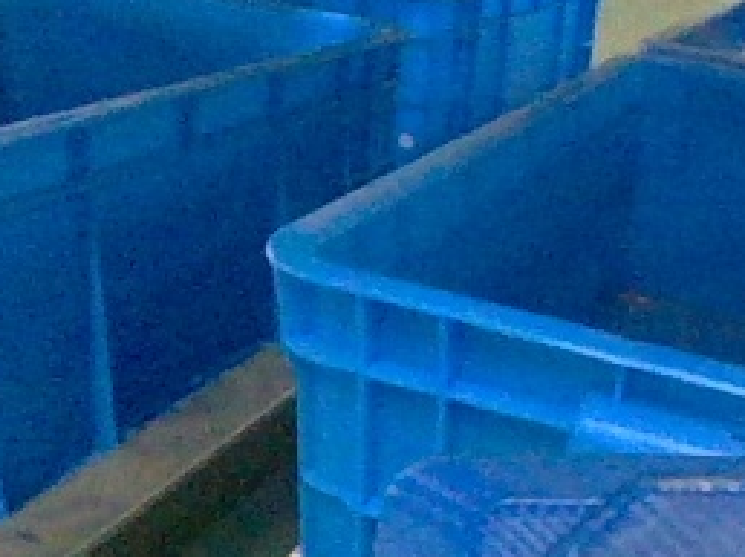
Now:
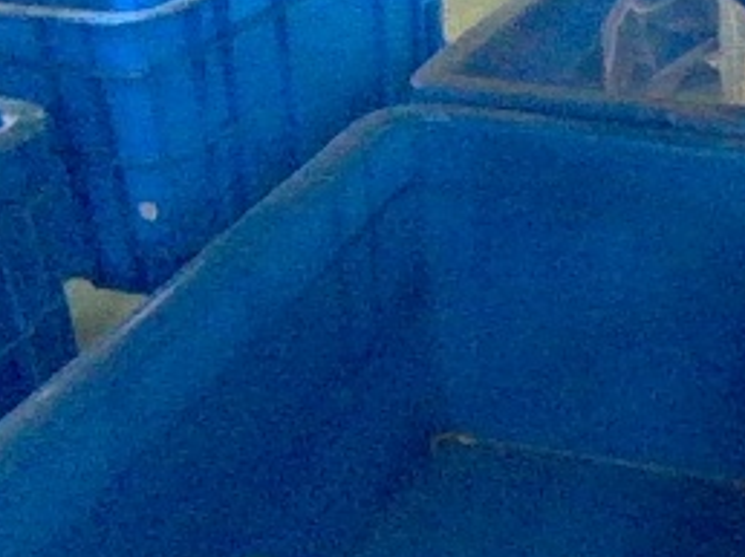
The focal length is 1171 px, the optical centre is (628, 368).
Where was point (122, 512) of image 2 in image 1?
[510, 208]
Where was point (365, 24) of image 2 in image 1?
[547, 48]
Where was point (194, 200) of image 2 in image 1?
[437, 138]
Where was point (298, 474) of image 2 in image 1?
[563, 258]
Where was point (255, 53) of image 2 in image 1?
[486, 44]
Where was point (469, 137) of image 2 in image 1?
[681, 74]
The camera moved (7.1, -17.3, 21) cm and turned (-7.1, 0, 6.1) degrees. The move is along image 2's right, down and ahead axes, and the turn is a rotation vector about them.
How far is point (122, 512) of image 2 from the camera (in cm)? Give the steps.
Match in image 1: (510, 208)
Lens distortion: small
Corrected for the turn = (510, 208) rotated by (7.1, 0, -6.1) degrees = (483, 71)
Parallax in y = 71 - 512 = -441 px
Pixels from centre = 71 - 368 = -297 px
Depth = (focal length · move down - pixels from centre · move ahead) / parallax = (1171 · (-17.3) - (-297) · 21) / (-441) = (-20258.3 - (-6237)) / (-441) = -14021.3 / (-441) = 31.8 cm
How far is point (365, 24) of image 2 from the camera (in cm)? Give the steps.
Match in image 1: (547, 48)
Lens distortion: small
Corrected for the turn = (547, 48) rotated by (7.1, 0, -6.1) degrees = (501, -103)
Parallax in x = 501 - 365 = 136 px
Pixels from centre = 501 - 628 = -127 px
Depth = (focal length · move right - pixels from centre · move ahead) / parallax = (1171 · 7.1 - (-127) · 21) / 136 = (8314.1 - (-2667)) / 136 = 10981.1 / 136 = 80.7 cm
